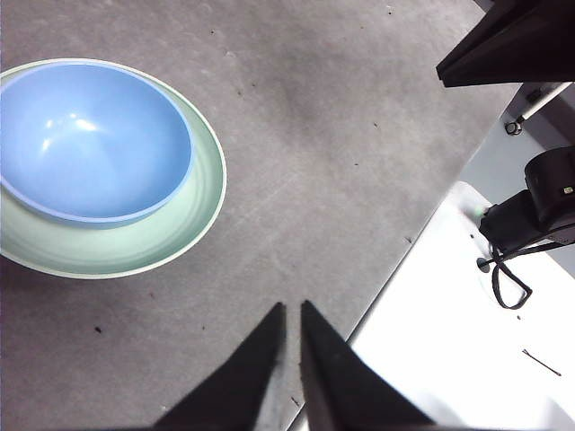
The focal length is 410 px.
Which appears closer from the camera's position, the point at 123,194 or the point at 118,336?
the point at 118,336

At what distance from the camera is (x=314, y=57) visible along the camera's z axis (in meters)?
0.538

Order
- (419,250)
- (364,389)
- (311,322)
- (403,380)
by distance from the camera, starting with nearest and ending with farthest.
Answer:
(364,389)
(311,322)
(403,380)
(419,250)

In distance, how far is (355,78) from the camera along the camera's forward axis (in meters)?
0.558

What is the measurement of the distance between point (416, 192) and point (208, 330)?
308 mm

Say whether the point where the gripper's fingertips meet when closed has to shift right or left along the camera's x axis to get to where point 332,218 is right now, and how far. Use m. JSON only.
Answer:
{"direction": "right", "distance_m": 0.040}

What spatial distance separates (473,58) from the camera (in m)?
0.248

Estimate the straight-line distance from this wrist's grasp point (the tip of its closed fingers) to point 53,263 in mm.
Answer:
217

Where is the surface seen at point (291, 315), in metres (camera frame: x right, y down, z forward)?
(-0.002, 0.088, 0.360)

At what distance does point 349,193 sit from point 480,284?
18.7cm

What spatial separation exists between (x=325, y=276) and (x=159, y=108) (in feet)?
0.698

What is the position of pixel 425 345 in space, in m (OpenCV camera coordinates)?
(0.129, 0.127, 0.403)

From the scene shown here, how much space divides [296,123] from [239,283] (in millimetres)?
207

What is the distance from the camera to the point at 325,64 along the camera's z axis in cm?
54.4

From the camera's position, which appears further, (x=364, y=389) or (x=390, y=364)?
(x=390, y=364)

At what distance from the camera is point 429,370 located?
0.391 meters

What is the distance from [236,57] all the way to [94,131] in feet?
0.650

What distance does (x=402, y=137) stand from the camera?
54.3 centimetres

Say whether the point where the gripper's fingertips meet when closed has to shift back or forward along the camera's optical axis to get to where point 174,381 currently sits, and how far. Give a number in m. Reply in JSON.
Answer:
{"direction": "forward", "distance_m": 0.175}

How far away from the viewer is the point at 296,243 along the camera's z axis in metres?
0.397

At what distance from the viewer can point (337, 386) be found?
7.7 centimetres

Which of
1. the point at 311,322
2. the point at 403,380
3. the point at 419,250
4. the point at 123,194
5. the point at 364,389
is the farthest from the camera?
the point at 419,250

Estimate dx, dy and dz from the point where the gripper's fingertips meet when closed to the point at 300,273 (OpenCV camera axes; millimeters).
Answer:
(5, 24, 260)

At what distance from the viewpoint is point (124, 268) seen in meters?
0.291

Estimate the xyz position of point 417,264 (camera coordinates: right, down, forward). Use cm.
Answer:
(13.5, 5.3, 44.9)

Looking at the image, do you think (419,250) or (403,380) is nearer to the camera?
(403,380)

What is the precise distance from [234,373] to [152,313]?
25.3 centimetres
